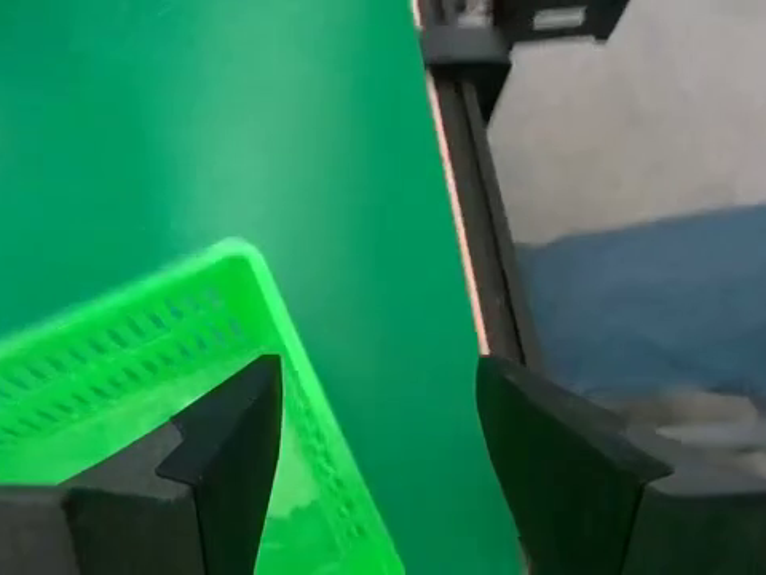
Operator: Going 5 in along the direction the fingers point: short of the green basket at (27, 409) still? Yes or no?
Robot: No.
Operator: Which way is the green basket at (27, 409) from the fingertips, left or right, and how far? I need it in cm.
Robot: Estimate: 11.7 cm to the left.
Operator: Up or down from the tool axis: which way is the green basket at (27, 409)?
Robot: It's down.
